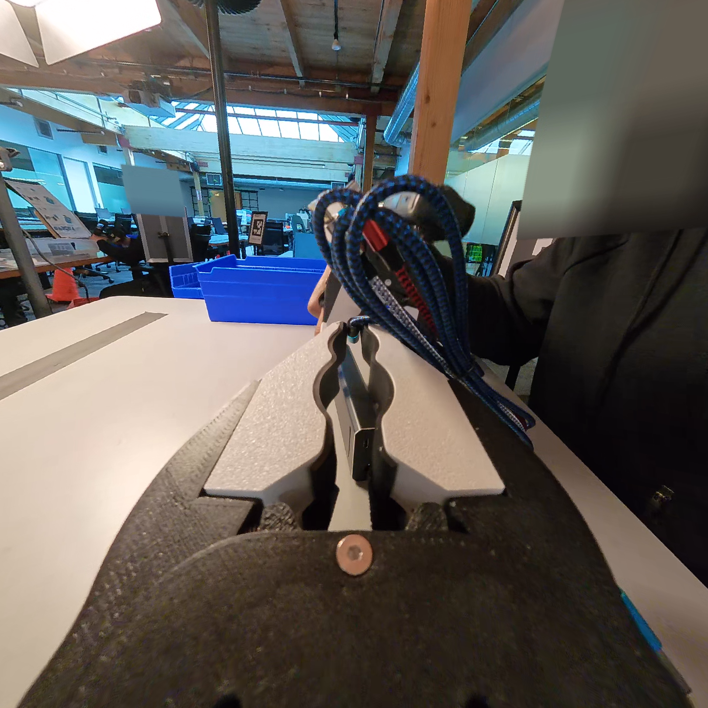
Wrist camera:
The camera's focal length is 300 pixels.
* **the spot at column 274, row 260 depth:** 710 mm
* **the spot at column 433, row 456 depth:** 71 mm
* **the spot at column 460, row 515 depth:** 60 mm
